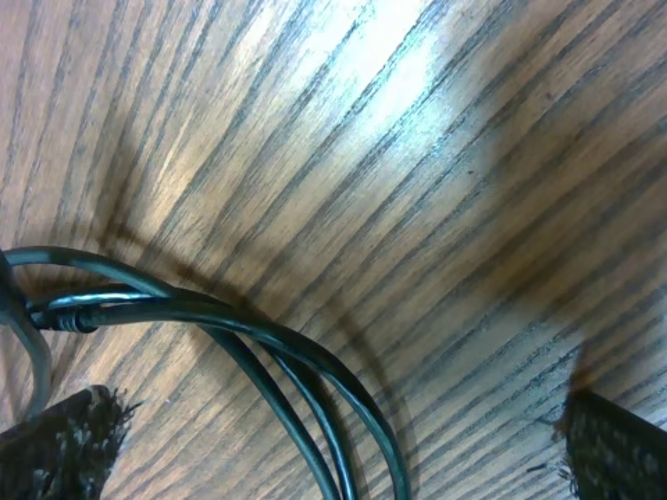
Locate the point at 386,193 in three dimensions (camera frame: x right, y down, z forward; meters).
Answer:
(0.011, -0.011, 0.089)

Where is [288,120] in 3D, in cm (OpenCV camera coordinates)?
(-0.9, -2.6, 9.0)

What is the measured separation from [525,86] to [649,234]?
34mm

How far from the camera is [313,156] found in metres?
0.091

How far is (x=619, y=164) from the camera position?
0.074 metres

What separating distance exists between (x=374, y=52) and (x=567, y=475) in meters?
0.101

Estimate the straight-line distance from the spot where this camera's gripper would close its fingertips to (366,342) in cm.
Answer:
1.7

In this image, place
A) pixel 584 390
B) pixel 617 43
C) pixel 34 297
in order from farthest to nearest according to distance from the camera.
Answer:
1. pixel 34 297
2. pixel 584 390
3. pixel 617 43

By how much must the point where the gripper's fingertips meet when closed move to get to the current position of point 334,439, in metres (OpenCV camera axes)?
(-0.003, 0.014, 0.021)

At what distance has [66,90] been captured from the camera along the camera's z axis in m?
0.105

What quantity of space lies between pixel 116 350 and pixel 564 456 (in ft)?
0.403

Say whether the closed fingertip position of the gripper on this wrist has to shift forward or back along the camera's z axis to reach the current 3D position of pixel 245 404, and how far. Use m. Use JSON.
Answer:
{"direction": "forward", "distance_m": 0.031}

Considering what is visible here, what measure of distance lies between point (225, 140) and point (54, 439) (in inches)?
2.46

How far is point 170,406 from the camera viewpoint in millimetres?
137

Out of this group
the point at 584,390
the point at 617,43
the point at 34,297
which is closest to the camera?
the point at 617,43

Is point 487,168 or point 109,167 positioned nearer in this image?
point 487,168

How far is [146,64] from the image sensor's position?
96 mm

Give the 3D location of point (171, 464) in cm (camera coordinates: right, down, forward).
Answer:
(-5.2, 7.0, 14.8)

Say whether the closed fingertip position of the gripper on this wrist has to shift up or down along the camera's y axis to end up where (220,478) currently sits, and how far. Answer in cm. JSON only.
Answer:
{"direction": "down", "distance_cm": 3.7}

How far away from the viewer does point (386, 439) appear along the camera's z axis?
0.109 metres

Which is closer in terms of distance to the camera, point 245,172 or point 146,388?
point 245,172

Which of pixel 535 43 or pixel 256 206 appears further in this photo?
pixel 256 206

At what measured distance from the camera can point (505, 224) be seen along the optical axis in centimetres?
8.4

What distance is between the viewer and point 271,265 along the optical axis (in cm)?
10.5

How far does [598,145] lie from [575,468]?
6.7 cm

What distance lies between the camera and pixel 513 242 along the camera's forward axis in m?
0.085
